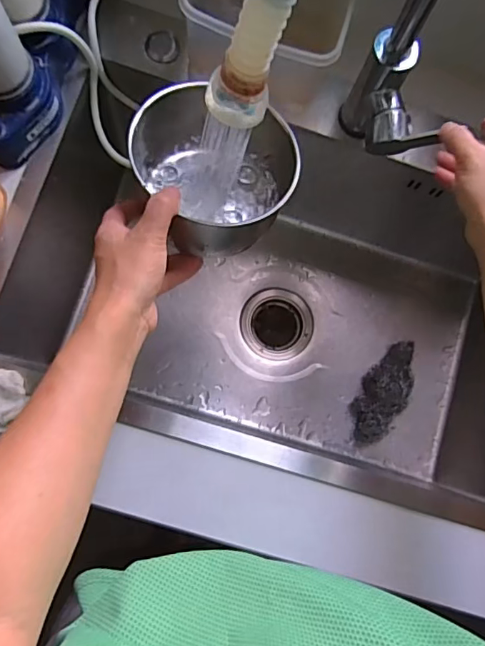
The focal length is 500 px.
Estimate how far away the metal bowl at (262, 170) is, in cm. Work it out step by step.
Edges: (207, 81), (207, 257)
Actual size: about 15.6 cm
Size in the image = 257 - 81 = 176 px
Distance from the camera = focal length * actual size / size in the image = 500 * 15.6 / 176 = 44.3 cm
